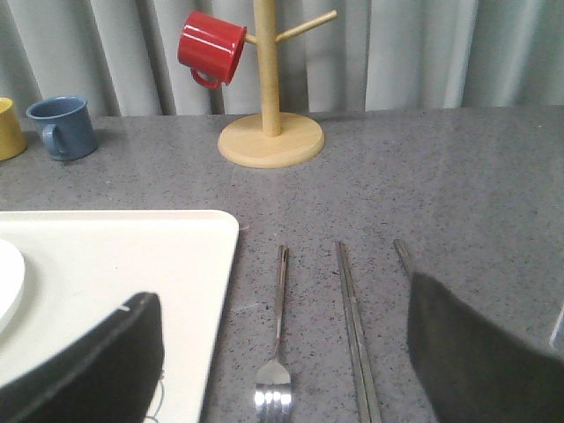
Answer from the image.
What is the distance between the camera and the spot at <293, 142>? 22.8 in
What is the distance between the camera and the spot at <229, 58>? 20.2 in
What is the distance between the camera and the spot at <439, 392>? 3.9 in
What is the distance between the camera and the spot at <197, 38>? 20.0 in
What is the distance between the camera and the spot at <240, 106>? 27.9 in
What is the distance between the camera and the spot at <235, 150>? 22.4 in
